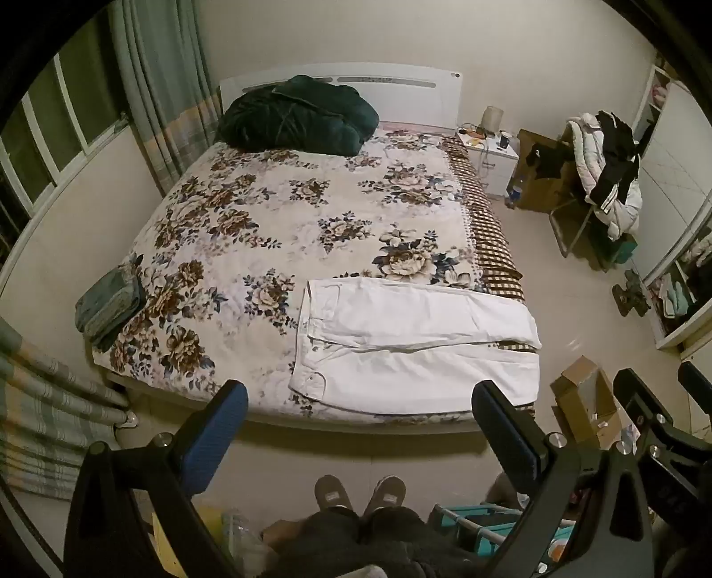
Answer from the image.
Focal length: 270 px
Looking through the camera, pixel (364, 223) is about 98 centimetres away.
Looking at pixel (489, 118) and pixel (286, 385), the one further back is pixel (489, 118).
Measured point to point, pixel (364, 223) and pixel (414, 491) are 108 centimetres apart.
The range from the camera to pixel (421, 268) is 86 centimetres.
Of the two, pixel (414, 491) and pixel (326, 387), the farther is pixel (414, 491).
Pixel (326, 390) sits 69 centimetres from the camera.
